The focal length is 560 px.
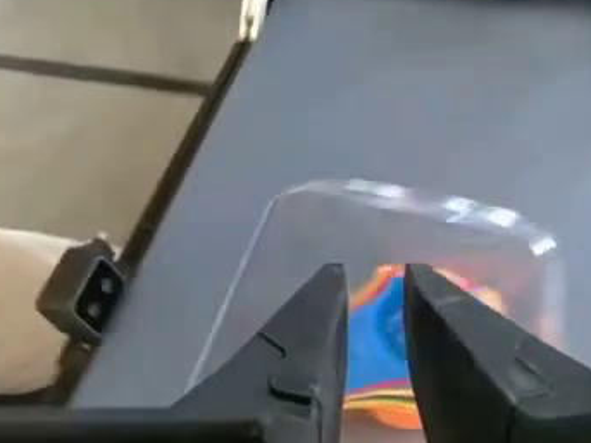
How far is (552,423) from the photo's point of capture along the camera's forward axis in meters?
0.052

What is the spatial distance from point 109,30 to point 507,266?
179.2 cm

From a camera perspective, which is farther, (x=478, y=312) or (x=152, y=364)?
(x=152, y=364)

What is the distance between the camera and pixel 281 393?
2.44 inches

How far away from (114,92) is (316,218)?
1.409 metres

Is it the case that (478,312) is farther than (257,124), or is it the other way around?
(257,124)

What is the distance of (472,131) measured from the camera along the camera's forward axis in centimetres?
45.0

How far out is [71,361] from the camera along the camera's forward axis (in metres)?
0.392

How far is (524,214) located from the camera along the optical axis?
400 mm

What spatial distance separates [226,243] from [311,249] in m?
0.064

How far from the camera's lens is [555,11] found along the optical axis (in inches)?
20.62

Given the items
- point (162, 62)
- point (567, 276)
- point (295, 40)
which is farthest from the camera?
point (162, 62)

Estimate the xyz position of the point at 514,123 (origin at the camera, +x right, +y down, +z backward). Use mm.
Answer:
(182, -82, -450)

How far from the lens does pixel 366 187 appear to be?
432 millimetres

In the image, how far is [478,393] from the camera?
6.7 centimetres

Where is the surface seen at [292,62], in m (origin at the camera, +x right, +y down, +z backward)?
(-0.003, -0.151, -0.528)

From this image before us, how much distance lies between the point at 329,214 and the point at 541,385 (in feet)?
1.184

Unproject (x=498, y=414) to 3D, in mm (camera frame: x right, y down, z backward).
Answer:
(22, 21, -60)

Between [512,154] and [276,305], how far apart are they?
0.220 metres

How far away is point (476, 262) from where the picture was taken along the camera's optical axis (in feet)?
1.260

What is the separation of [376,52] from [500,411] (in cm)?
49.8

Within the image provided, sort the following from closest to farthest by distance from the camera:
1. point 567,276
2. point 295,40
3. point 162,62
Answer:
point 567,276 < point 295,40 < point 162,62
